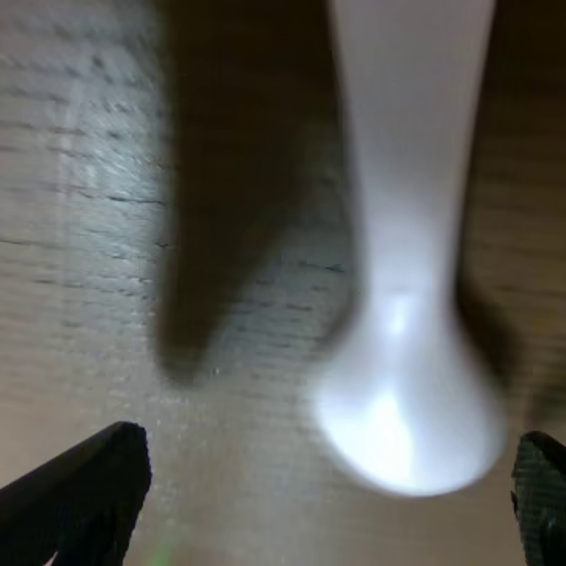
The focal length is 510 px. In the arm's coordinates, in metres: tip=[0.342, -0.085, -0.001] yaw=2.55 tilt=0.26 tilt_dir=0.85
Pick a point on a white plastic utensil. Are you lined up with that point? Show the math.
White plastic utensil: at (411, 417)
Going straight down, the gripper lands at: (328, 424)
Gap right in the picture ≈ 0.016 m
Gap up in the picture ≈ 0.005 m
Picture right, in the arm's axes = (cos(yaw), sin(yaw)) = (cos(2.55), sin(2.55)) = (-0.830, 0.558)
Picture up, in the arm's axes = (-sin(yaw), cos(yaw)) = (-0.558, -0.830)
Move = gap right × picture right + gap up × picture up = 0.016 × (-0.830, 0.558) + 0.005 × (-0.558, -0.830) = (-0.016, 0.005) m
Goal = tip + move = (0.342, -0.085) + (-0.016, 0.005) = (0.326, -0.080) m
Length of the move = √((-0.016)² + 0.005²) = 0.017 m
Lined up (within 0.02 m)? 0.017 < 0.02, so yes
